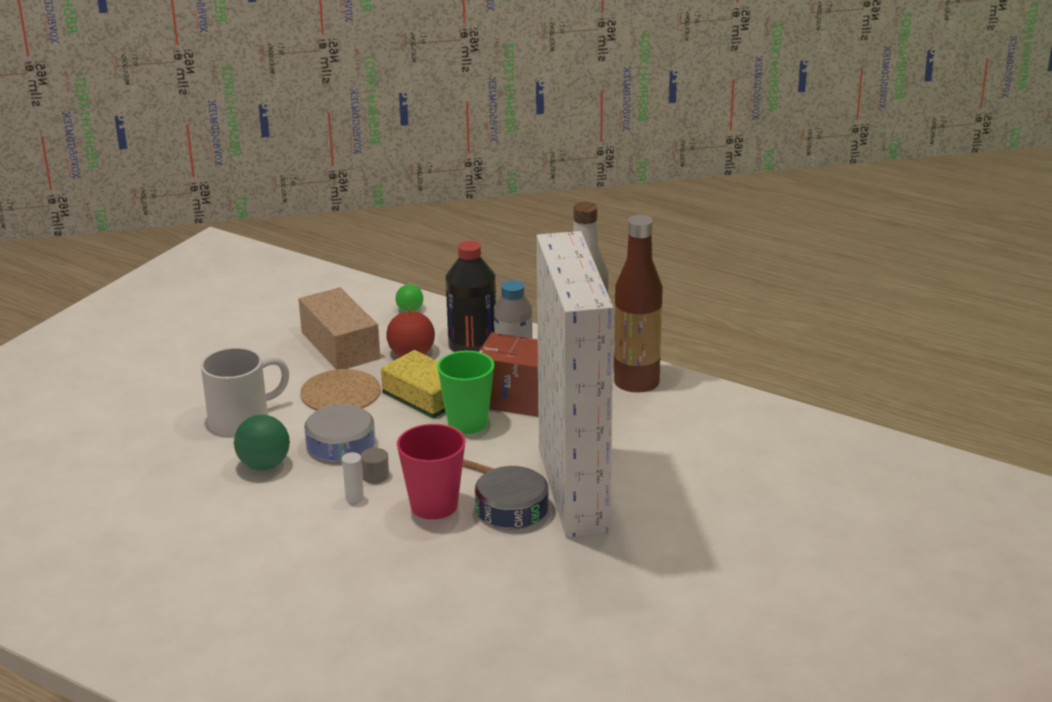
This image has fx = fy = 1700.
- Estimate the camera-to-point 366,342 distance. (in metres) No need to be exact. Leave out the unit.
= 2.2
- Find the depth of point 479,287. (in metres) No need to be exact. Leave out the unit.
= 2.2
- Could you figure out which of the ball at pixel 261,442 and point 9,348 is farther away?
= point 9,348
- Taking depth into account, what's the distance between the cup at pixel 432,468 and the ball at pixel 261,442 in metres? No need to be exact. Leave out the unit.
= 0.2
